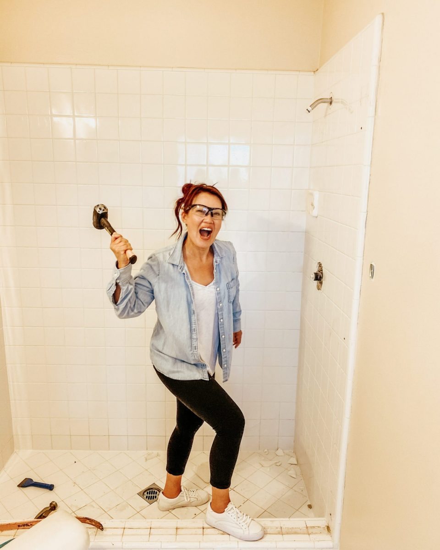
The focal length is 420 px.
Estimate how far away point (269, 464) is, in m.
2.314
